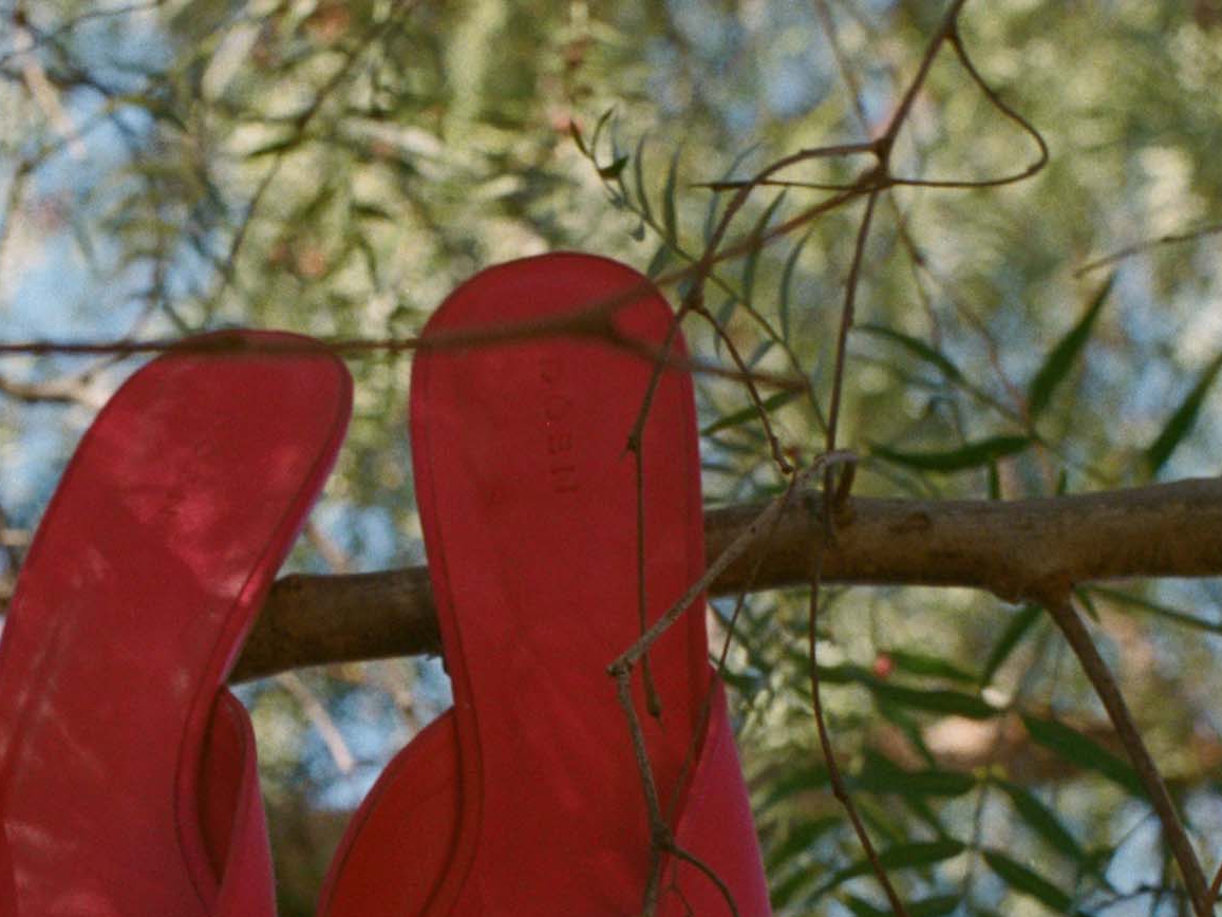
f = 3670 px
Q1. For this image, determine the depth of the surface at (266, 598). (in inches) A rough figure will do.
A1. roughly 30in

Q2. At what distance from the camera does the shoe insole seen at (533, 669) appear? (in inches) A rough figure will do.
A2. roughly 29in

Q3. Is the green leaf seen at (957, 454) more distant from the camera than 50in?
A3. nope

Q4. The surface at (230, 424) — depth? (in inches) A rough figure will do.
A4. roughly 31in

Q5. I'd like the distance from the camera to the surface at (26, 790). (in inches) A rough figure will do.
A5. roughly 29in

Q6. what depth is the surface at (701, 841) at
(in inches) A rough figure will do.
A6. roughly 27in

